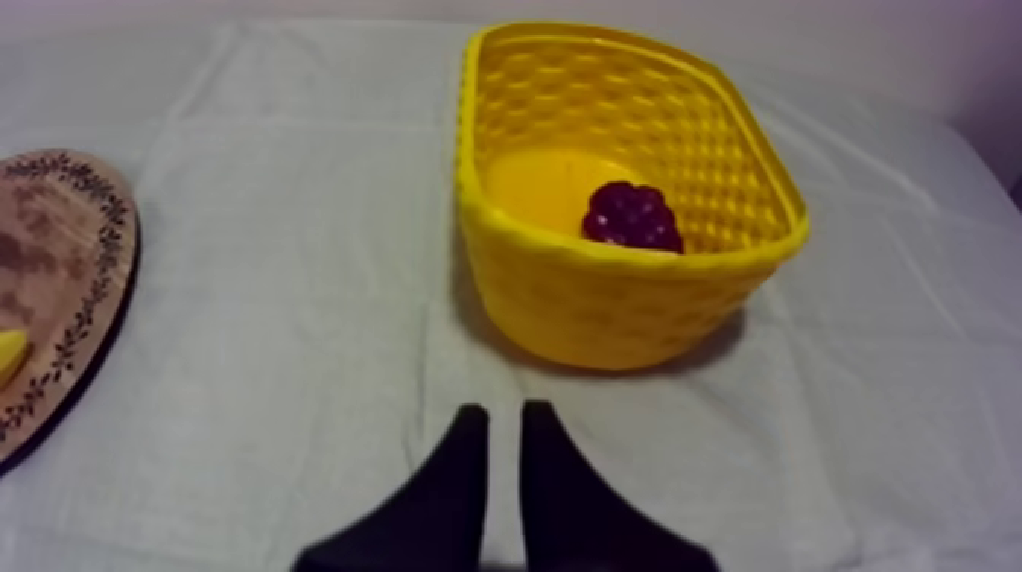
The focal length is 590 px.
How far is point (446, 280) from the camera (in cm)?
34.8
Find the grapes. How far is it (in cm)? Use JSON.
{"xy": [634, 216], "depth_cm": 33.4}
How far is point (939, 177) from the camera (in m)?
0.554
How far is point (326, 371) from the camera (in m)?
0.296
